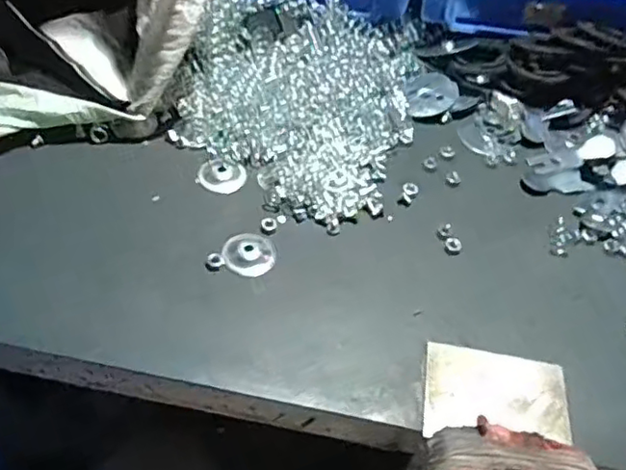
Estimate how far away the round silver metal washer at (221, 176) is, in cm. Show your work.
Edge pixels: (196, 176), (247, 176)
Real size: about 3.6 cm
Apparent size = 247 - 196 = 51 px
Focal length: about 610 px
Depth = focal length * real size / apparent size = 610 * 3.6 / 51 = 43.1 cm
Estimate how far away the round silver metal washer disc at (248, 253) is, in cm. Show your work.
Edge pixels: (221, 255), (276, 255)
Real size: about 3.5 cm
Apparent size = 276 - 221 = 55 px
Depth = focal length * real size / apparent size = 610 * 3.5 / 55 = 38.8 cm
